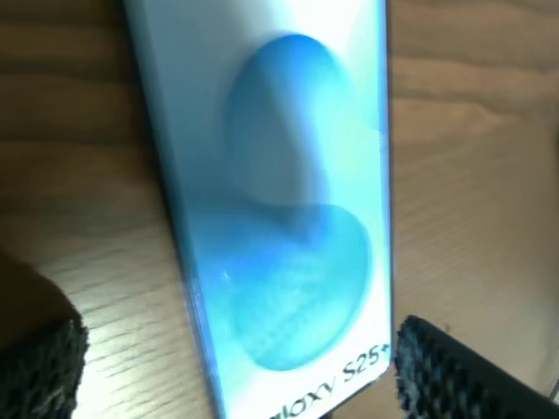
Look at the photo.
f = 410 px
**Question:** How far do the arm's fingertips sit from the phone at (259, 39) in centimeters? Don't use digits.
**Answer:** Seven centimetres.

